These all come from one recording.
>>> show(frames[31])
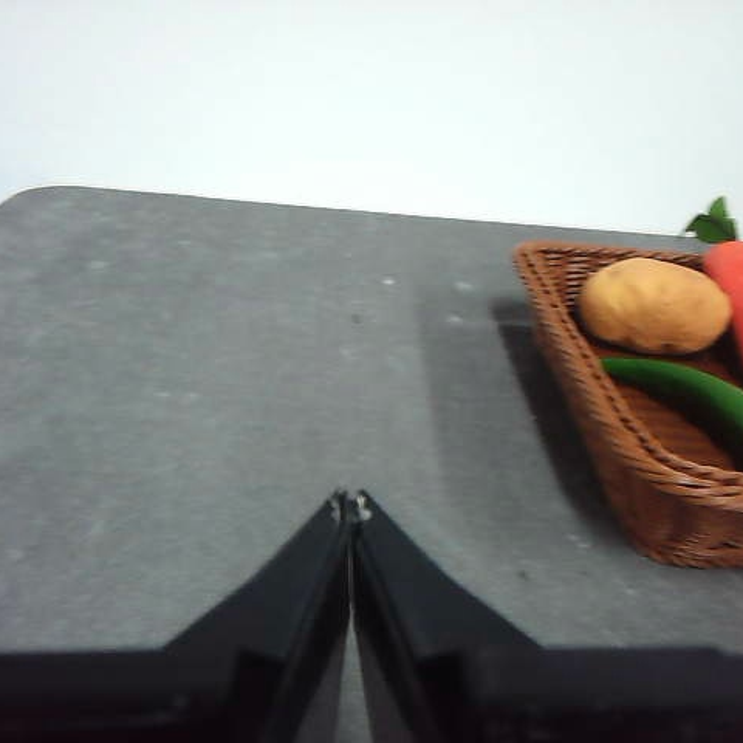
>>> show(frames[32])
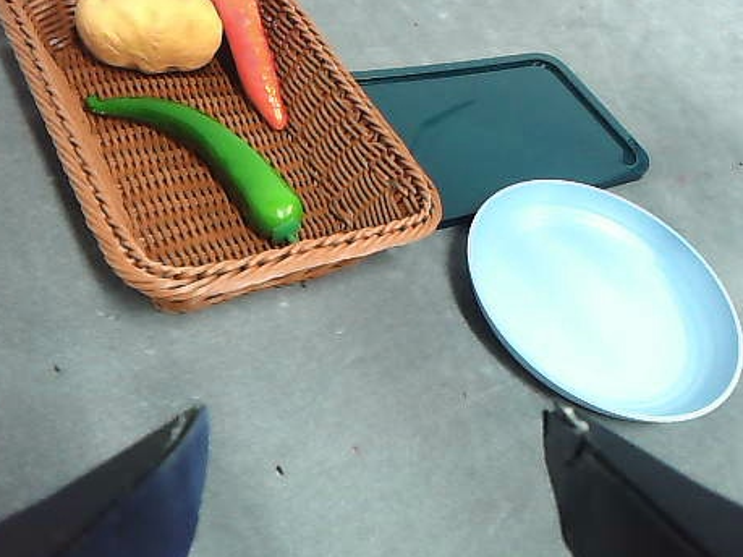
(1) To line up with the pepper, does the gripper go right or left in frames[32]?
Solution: left
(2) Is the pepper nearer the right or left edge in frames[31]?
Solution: right
